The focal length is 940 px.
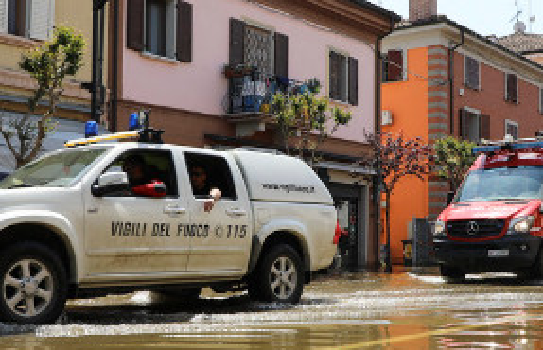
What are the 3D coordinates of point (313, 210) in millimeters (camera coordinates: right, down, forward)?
(499, 433, 11228)

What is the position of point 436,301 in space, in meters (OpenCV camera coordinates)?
(2.08, 1.60, 11.79)

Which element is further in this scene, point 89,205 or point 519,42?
point 519,42

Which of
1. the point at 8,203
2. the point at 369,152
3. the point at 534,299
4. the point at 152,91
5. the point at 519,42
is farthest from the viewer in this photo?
the point at 519,42

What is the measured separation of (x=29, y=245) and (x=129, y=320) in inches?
51.8

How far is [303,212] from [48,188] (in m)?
3.48

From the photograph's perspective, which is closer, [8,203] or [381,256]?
[8,203]

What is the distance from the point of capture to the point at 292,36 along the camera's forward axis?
25.1 m

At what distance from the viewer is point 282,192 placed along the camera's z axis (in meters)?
10.9

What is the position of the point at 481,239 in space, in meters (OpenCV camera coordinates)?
(3.73, 1.14, 16.59)

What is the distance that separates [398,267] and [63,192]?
20355 millimetres

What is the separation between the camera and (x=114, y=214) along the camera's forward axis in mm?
8919

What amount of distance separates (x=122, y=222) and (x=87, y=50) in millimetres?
10690

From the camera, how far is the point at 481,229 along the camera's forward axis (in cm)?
1665

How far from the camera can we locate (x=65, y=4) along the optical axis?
19.0 m

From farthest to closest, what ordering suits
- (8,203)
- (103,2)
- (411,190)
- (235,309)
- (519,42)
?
(519,42) > (411,190) > (103,2) > (235,309) > (8,203)

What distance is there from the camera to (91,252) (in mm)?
8744

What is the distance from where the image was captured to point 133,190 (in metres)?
9.34

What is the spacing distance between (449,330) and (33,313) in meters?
3.65

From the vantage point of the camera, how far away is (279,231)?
10795 mm

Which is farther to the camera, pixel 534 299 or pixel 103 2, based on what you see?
pixel 103 2

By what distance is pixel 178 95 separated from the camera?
21330 millimetres

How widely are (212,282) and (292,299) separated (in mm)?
1163
